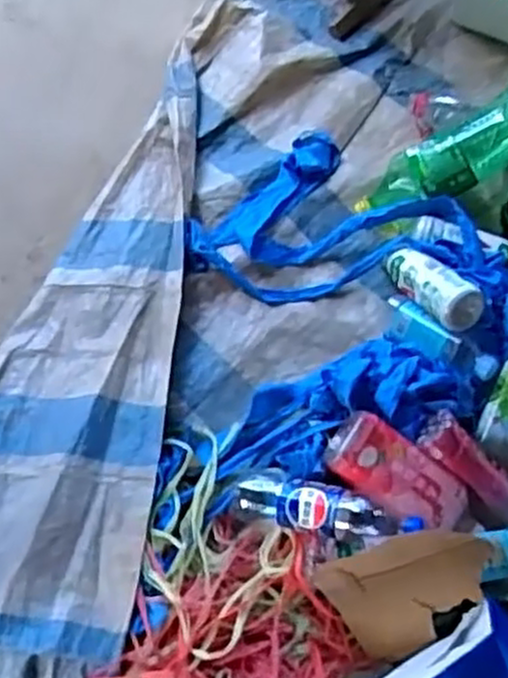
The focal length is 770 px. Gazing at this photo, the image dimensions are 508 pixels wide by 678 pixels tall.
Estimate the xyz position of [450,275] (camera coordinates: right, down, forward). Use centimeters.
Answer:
(27.5, -8.9, 107.0)

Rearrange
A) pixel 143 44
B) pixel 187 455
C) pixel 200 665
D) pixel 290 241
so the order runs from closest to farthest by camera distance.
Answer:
pixel 200 665 → pixel 187 455 → pixel 290 241 → pixel 143 44

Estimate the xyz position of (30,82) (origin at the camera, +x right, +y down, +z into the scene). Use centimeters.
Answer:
(-42.7, -49.1, 148.3)

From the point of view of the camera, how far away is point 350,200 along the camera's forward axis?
1.275 m

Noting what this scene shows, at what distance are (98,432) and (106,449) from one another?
0.092ft

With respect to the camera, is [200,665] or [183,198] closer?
[200,665]

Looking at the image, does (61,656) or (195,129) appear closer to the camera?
(61,656)

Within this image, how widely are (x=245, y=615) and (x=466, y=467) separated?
0.344 m

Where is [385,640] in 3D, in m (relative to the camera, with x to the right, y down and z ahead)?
(0.170, 0.388, 1.006)

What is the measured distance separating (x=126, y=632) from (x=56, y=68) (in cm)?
105.0

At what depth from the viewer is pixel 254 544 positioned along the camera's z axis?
1061mm

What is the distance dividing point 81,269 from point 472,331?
612 mm

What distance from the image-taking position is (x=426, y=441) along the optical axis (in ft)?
3.316

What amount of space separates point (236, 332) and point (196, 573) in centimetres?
36.3

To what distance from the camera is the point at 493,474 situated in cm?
102.2

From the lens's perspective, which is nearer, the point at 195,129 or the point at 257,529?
the point at 257,529

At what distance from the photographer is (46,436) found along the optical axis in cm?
112.2

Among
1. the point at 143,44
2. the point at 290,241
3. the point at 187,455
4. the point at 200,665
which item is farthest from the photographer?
the point at 143,44

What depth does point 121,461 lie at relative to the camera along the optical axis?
1.090 metres

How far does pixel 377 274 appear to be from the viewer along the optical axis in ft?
3.936

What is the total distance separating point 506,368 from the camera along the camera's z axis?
1.099 meters

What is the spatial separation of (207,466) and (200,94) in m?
0.683

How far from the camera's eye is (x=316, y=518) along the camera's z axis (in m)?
0.988
